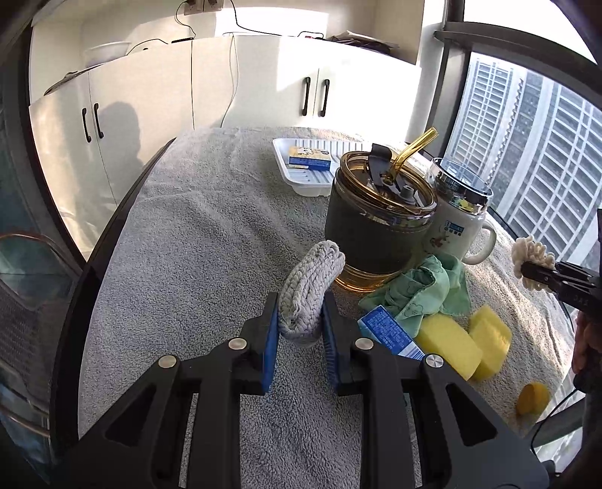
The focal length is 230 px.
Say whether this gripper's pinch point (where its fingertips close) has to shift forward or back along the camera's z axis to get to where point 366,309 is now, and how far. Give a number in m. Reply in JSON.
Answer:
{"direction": "forward", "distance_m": 0.055}

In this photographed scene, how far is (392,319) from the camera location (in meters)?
0.139

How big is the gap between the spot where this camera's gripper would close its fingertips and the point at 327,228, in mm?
87

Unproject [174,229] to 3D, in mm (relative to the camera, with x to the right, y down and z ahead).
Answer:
(-153, -13, 256)

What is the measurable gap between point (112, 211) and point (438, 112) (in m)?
1.332

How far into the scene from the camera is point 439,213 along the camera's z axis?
18.4 centimetres

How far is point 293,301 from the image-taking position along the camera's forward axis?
0.331ft

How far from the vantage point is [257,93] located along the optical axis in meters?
0.593

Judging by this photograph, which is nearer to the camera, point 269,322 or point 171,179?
point 269,322

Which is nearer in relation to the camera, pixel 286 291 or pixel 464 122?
pixel 286 291

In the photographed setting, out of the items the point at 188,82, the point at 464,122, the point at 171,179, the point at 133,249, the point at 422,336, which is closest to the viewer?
the point at 422,336

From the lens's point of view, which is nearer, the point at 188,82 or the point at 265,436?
the point at 265,436

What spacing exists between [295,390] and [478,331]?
0.176 metres

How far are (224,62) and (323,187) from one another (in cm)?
54.5

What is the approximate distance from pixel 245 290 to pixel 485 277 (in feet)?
1.029

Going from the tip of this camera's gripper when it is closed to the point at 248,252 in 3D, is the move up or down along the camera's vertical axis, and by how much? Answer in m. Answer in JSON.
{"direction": "up", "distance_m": 0.022}

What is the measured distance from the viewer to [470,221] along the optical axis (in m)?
0.172

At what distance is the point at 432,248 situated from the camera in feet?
0.659

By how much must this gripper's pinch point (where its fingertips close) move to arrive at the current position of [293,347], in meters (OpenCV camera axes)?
(-0.004, 0.051, 0.041)

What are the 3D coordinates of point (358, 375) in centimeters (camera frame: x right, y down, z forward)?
(1.9, 4.4, 6.4)

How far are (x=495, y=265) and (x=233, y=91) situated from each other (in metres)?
0.759

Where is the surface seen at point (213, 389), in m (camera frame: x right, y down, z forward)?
(-0.024, 0.043, 0.053)

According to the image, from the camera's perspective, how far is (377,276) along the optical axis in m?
0.189

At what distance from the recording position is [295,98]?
0.626 meters

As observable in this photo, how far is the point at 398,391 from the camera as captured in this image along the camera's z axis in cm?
5.1

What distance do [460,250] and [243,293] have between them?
0.215 meters

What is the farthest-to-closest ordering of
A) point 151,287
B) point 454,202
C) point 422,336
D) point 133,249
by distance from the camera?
point 133,249 → point 151,287 → point 454,202 → point 422,336
